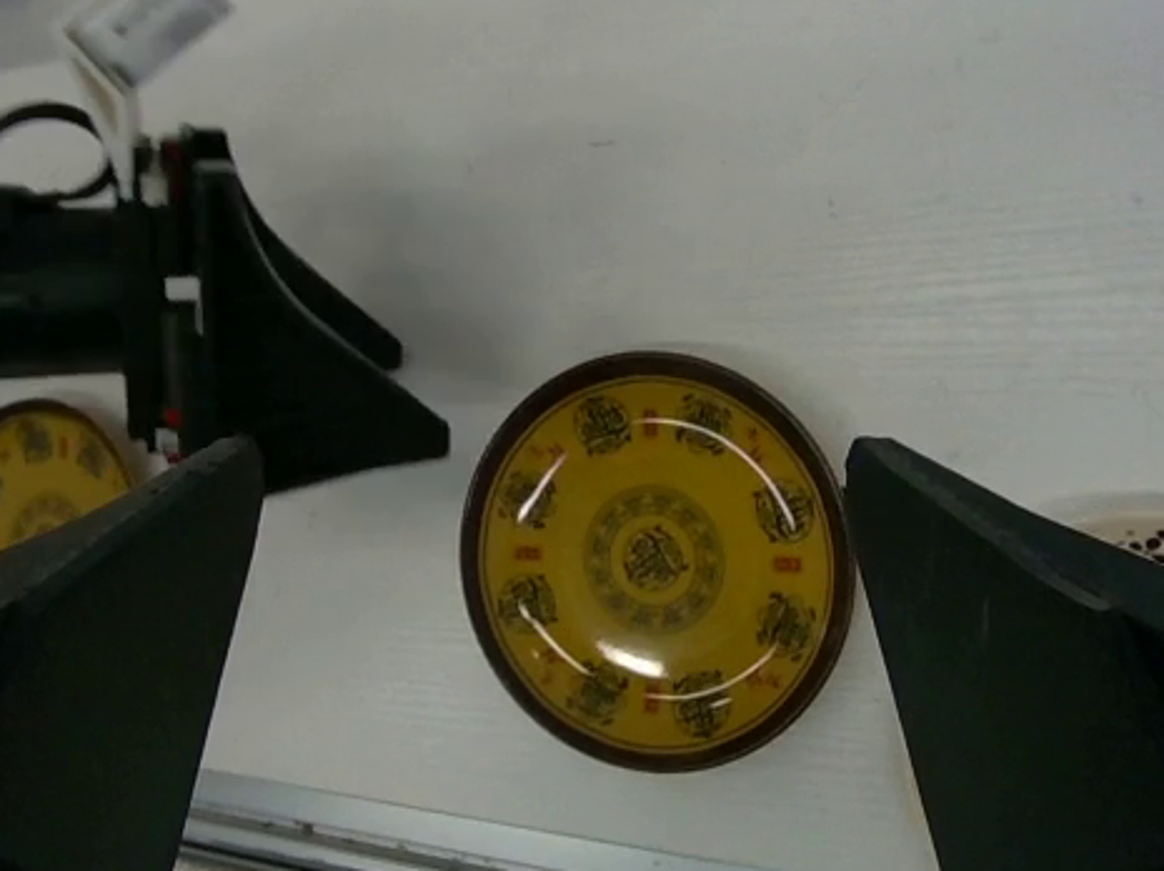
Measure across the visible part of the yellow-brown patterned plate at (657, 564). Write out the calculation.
True size: about 15.0 cm
Opposite edges: (657, 354), (657, 769)
Size in pixels = 769 - 354 = 415 px
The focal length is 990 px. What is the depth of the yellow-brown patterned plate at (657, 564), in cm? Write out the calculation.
Depth = focal length * true size / size in pixels = 990 * 15.0 / 415 = 35.8 cm
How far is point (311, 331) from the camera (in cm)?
29.6
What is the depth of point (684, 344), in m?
0.380
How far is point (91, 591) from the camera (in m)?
0.096
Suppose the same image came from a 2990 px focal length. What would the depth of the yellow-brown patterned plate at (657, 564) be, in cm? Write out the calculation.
Depth = focal length * true size / size in pixels = 2990 * 15.0 / 415 = 108.1 cm
